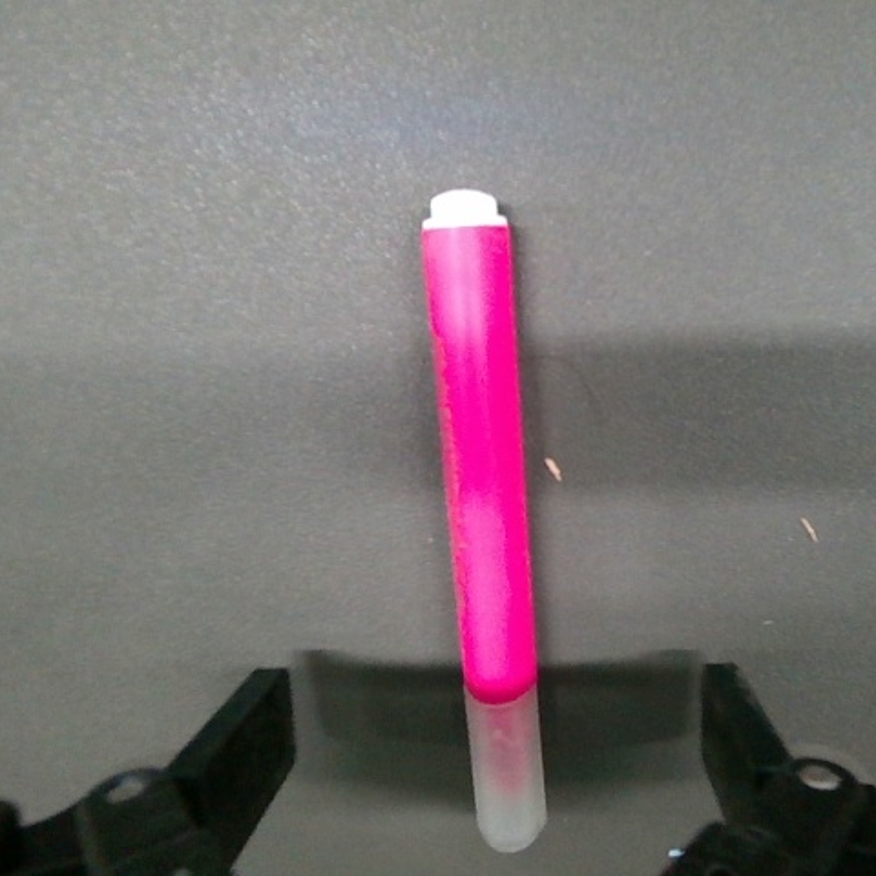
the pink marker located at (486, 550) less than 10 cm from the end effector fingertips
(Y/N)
Y

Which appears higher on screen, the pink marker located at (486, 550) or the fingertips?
the pink marker located at (486, 550)

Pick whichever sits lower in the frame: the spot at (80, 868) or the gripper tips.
the spot at (80, 868)

